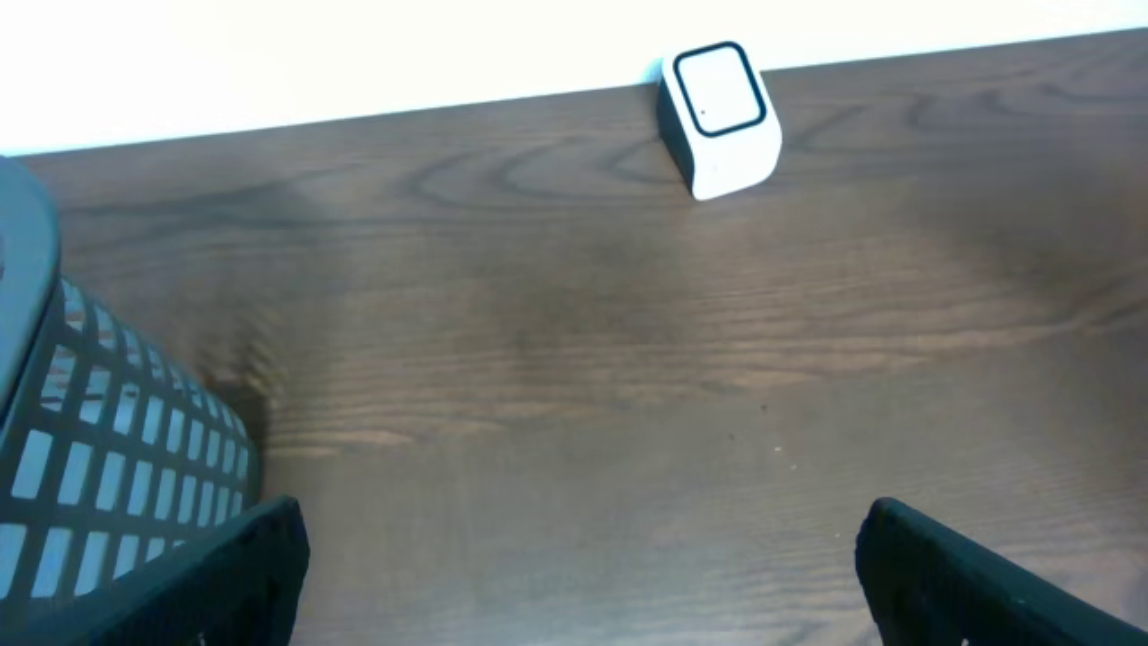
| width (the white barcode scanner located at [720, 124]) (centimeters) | 10 |
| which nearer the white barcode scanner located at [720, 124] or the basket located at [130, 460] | basket |
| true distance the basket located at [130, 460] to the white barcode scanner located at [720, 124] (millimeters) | 491 |
